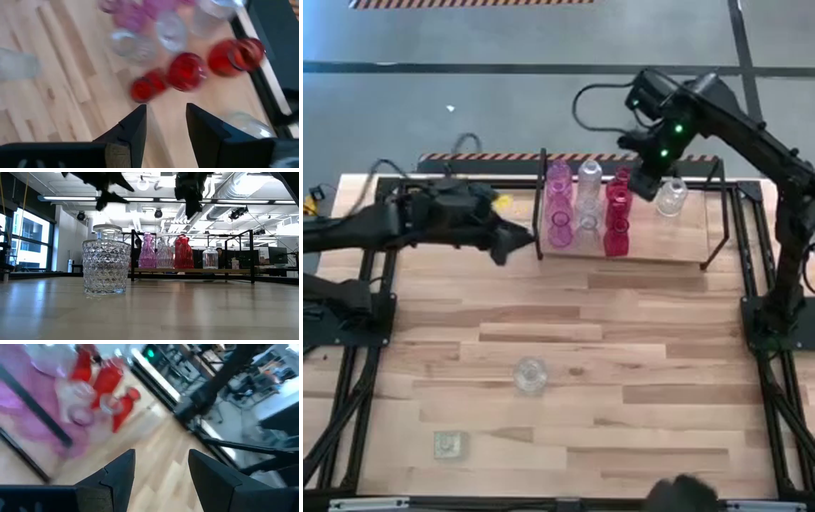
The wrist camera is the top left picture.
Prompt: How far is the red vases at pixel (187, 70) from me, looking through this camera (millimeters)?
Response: 182 mm

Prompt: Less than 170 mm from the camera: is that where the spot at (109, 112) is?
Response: No

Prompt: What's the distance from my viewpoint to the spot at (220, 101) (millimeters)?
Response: 292 mm

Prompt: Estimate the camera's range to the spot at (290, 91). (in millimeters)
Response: 315 mm

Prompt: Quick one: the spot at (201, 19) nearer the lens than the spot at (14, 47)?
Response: Yes

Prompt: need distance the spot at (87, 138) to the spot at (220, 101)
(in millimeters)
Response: 344 mm

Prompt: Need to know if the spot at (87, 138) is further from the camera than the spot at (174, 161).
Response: Yes

